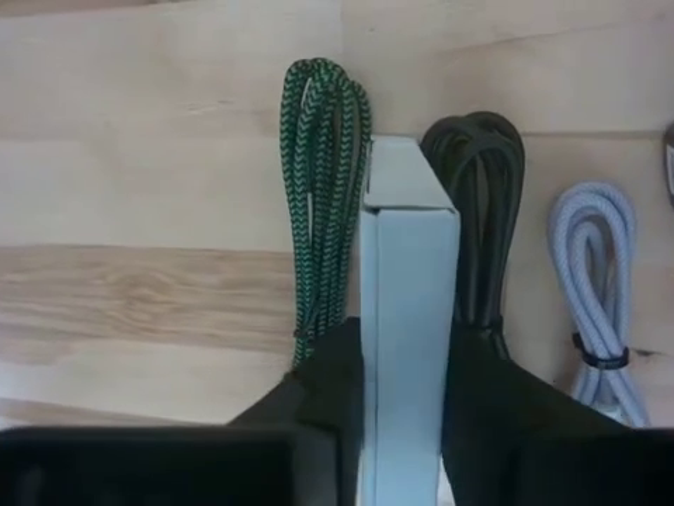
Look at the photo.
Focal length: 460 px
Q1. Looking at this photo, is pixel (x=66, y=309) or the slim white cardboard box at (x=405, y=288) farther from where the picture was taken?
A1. pixel (x=66, y=309)

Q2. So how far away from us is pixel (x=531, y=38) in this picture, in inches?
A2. 5.2

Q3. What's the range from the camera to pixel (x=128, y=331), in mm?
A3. 210

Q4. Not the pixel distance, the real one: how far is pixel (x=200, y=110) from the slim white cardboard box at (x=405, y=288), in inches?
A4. 4.9

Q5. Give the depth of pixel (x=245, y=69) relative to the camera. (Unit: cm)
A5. 15.5

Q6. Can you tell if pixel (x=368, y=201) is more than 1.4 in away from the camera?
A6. Yes

